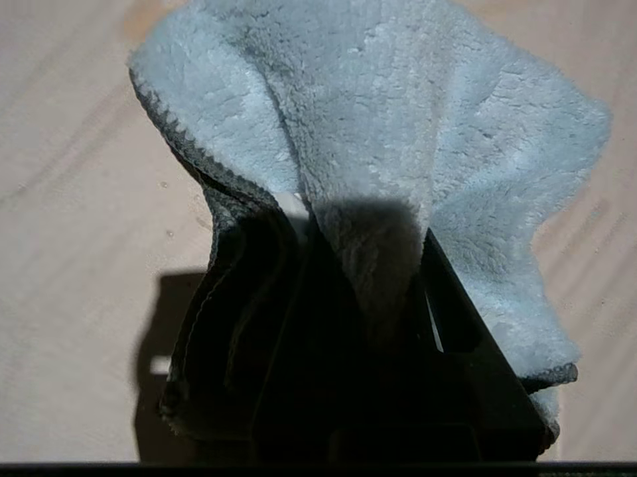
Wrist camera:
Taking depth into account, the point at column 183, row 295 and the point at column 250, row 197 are 3.3 centimeters apart.
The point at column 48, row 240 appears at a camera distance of 12.2 centimeters.
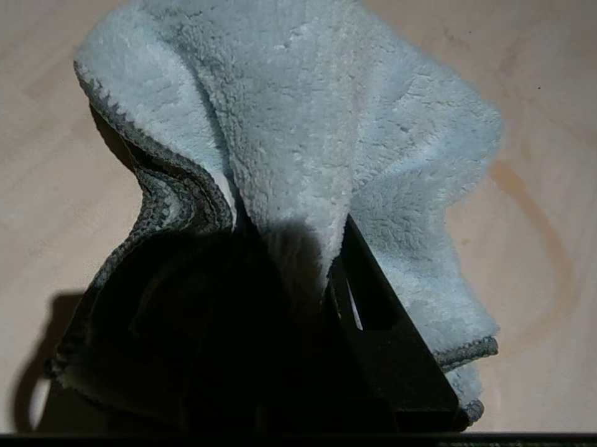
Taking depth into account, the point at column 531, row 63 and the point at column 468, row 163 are 7.3 centimeters apart.
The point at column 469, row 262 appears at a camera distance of 14.8 centimeters.
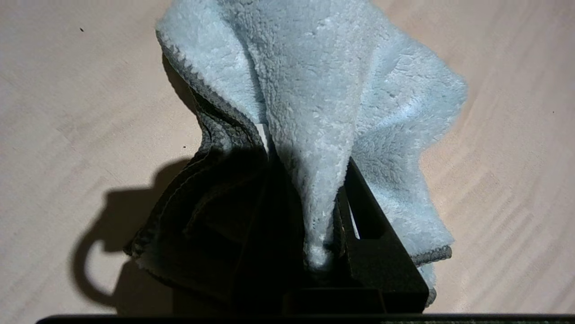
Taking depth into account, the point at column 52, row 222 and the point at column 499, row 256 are 26.1 centimeters apart.
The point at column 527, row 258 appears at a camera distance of 19.1 centimeters.
